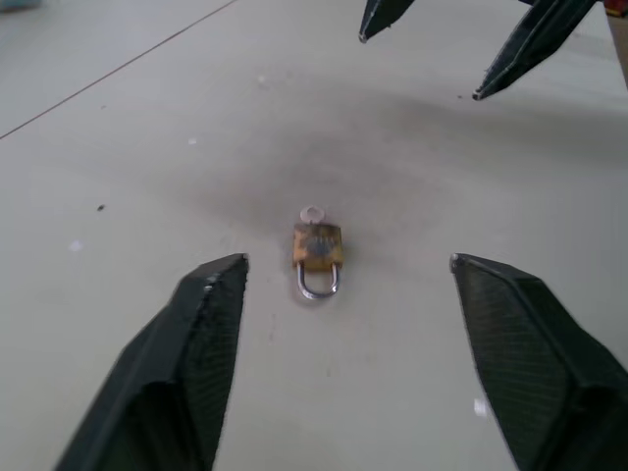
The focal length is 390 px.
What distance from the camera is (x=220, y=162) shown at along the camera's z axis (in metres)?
0.233

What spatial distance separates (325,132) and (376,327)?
0.146 m

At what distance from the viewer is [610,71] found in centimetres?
35.6

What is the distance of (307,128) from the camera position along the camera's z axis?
26.3cm

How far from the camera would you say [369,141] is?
0.846 ft

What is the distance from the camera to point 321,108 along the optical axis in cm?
28.0

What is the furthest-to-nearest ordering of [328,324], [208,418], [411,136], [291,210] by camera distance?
1. [411,136]
2. [291,210]
3. [328,324]
4. [208,418]

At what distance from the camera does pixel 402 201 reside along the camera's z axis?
0.222 m

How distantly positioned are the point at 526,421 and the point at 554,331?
0.018 metres

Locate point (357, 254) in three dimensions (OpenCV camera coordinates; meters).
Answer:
(0.022, 0.009, 0.194)

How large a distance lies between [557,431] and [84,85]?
334 mm

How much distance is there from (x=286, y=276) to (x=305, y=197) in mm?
55

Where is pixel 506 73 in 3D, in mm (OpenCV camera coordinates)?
(70, -59, 138)

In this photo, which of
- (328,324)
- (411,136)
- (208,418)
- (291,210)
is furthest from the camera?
(411,136)

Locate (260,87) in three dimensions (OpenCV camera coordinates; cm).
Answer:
(-4.0, -11.4, 29.3)

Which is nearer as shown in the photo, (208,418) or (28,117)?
(208,418)

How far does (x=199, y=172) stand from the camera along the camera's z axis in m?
0.226

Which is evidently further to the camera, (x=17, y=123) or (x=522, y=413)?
(x=17, y=123)

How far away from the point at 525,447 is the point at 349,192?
0.169 meters

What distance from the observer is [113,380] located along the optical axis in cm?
6.0

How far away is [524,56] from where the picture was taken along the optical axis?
0.446ft

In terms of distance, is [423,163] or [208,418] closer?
[208,418]

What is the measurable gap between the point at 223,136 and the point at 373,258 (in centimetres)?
12.9
